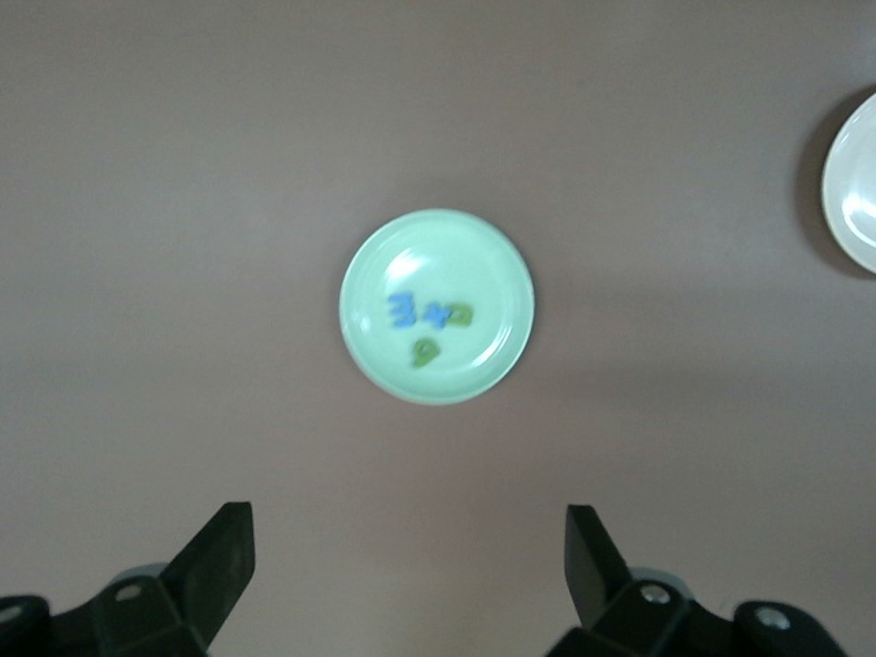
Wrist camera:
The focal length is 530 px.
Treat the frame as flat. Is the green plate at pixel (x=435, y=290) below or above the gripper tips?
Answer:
above
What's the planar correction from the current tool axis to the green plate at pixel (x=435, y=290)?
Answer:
0.3 cm to the right / 7.3 cm up
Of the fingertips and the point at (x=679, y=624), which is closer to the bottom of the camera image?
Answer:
the point at (x=679, y=624)
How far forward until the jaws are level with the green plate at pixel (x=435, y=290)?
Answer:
41.3 cm
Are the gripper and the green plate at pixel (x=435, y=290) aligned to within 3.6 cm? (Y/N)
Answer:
N
